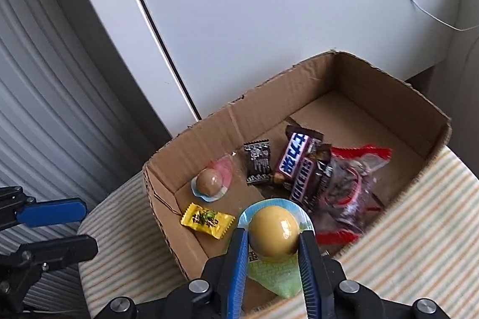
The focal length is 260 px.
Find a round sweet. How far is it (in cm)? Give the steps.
Location: (208, 182)
Edge pixels: (200, 192), (219, 172)
Size in pixels = sqrt((219 - 200)**2 + (192 - 172)**2) = 28 px
Physical size ~ 2.9 cm
Depth = focal length * physical size / size in pixels = 260 * 2.9 / 28 = 26.9 cm
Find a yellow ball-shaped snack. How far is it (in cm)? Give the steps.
Location: (273, 231)
Edge pixels: (269, 260), (277, 206)
Size in pixels = sqrt((277 - 269)**2 + (260 - 206)**2) = 55 px
Physical size ~ 2.6 cm
Depth = focal length * physical size / size in pixels = 260 * 2.6 / 55 = 12.3 cm
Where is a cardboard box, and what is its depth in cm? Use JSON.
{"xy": [336, 94], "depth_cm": 31.5}
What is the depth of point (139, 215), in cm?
28.2
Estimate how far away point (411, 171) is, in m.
0.245
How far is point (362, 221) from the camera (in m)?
0.191
